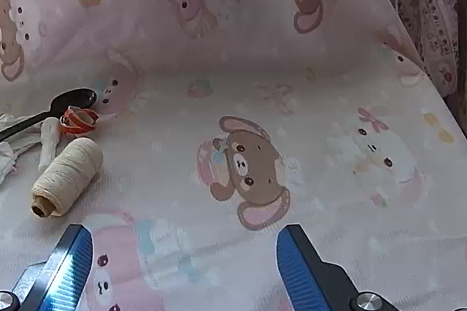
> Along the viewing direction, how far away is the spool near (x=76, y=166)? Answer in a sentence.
Seen from the camera, the spool near (x=76, y=166) lies at a depth of 0.192 m.
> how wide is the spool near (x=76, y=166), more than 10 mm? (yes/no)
Yes.
